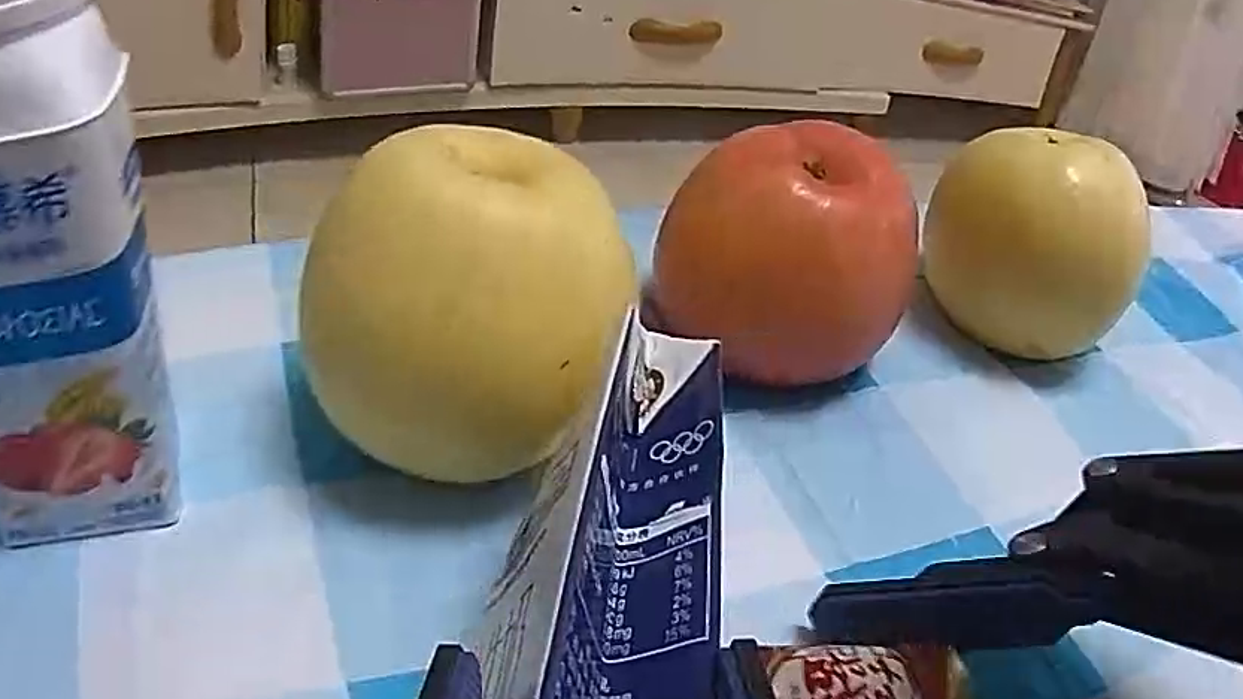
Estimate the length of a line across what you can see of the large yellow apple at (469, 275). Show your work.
True size ≈ 7.9 cm
Edges: (391, 467), (527, 136)
Size in the image = √((527 − 391)² + (467 − 136)²) = 358 px
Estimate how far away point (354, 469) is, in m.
0.216
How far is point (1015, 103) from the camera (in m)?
1.550
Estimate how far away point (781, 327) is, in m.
0.234
